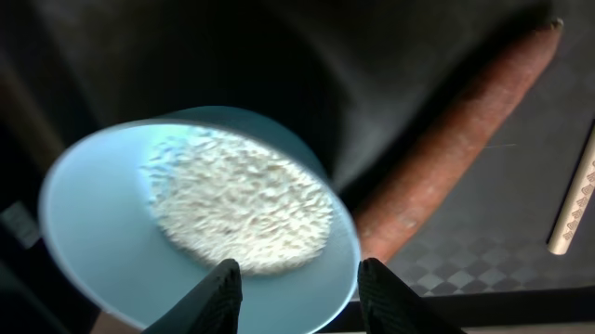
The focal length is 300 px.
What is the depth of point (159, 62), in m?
0.125
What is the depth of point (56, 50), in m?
0.125
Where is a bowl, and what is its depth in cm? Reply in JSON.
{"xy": [123, 263], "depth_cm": 14.3}
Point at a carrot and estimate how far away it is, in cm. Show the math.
Position in the image: (410, 195)
Endpoints: (438, 118), (478, 153)
Apparent size = √((478 - 438)² + (153 - 118)²) = 53 px
Physical size ≈ 2.0 cm
Distance = focal length · physical size / apparent size = 300 · 2.0 / 53 = 11.3 cm
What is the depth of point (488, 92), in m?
0.108
